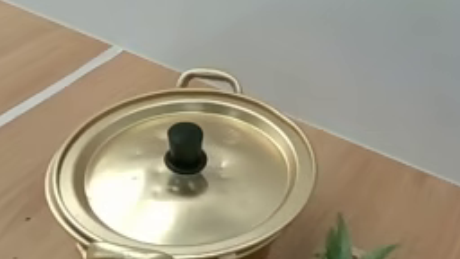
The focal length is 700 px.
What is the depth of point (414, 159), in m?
0.624
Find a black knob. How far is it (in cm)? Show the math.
Location: (187, 159)
Opposite edges: (185, 123), (185, 173)
Size in the image = 173 - 123 = 50 px
Physical size: about 3.3 cm
Depth = focal length * physical size / size in the image = 700 * 3.3 / 50 = 46.2 cm
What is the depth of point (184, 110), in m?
0.521
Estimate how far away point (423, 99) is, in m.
0.585
